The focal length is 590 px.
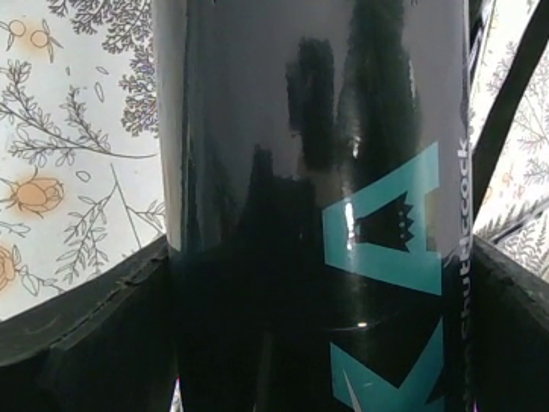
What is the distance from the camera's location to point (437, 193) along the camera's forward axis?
105mm

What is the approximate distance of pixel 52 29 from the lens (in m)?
0.245

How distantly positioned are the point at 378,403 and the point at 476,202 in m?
0.376

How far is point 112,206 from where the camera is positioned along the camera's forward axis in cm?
28.9

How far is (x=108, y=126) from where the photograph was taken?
27.4cm

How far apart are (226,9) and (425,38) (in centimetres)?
3.4

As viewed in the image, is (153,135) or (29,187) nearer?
(29,187)

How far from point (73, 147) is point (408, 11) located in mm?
205

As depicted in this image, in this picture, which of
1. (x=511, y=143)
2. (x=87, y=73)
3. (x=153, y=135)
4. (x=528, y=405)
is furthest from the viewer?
(x=511, y=143)

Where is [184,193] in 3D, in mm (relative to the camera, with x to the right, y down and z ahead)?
(-16, -2, 109)

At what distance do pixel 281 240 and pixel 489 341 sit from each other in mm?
48

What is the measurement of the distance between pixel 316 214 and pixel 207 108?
0.026 meters

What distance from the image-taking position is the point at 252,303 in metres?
0.103

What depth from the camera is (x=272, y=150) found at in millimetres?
98

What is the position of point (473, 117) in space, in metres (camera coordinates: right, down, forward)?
(0.149, -0.066, 0.428)

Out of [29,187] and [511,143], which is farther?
[511,143]

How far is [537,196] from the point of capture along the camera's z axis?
522 millimetres

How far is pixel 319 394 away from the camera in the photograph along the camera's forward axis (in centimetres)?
10.3

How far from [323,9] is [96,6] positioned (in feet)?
0.613

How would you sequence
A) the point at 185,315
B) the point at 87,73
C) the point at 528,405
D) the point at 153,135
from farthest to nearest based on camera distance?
the point at 153,135 → the point at 87,73 → the point at 185,315 → the point at 528,405

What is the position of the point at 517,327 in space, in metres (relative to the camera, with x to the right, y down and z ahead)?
(0.040, 0.020, 0.096)

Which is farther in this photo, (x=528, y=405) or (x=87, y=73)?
(x=87, y=73)

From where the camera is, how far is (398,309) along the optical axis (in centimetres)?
10.3
